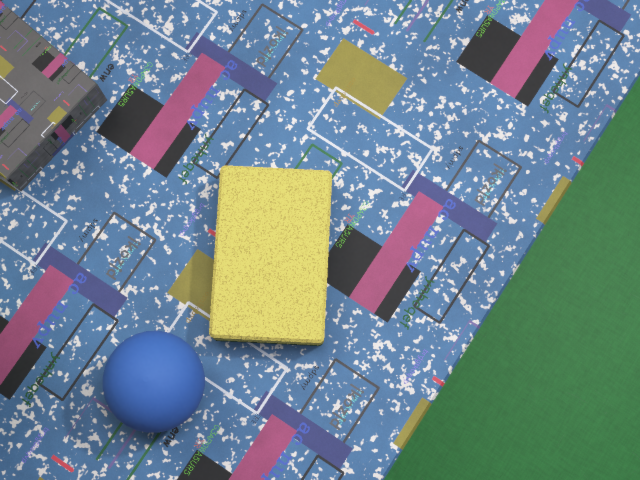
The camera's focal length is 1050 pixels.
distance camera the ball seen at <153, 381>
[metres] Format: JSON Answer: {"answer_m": 0.622}
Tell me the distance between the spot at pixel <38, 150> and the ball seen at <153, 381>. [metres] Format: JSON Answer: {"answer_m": 0.176}
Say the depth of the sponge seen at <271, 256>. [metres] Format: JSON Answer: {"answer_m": 0.671}
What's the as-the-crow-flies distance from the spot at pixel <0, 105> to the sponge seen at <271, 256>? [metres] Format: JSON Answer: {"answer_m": 0.202}
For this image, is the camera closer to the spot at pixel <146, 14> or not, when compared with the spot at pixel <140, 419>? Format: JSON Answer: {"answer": false}
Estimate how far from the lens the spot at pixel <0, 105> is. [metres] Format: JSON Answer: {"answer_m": 0.679}
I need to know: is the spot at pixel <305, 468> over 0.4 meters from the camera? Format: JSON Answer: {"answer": true}
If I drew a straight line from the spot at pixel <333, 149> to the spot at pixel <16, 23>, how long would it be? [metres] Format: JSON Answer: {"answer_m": 0.226}
